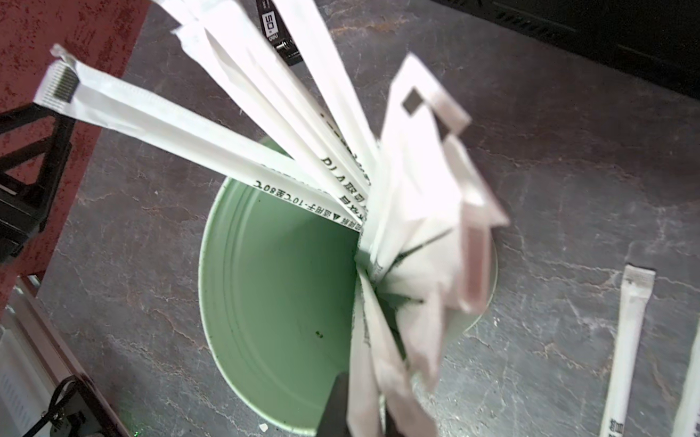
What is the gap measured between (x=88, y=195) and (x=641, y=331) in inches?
23.59

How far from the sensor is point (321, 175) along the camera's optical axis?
0.469ft

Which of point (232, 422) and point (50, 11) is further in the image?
point (50, 11)

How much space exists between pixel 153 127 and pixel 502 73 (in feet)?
0.757

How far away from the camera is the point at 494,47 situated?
0.257m

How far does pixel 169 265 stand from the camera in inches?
16.01

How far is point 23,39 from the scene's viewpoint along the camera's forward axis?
17.75 inches

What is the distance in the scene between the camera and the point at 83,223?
49.5 cm

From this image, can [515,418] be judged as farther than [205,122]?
Yes

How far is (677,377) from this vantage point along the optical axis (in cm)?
19.4

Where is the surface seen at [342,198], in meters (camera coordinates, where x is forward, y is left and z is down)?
(0.153, 0.003, -0.009)

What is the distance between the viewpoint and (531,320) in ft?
0.757

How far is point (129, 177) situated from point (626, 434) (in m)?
0.525

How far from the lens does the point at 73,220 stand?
0.508m

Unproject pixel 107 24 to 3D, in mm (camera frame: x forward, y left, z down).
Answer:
(509, 337, -254)

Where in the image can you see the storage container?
(278, 299)

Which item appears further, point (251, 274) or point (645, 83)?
point (645, 83)

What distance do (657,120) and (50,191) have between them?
382mm
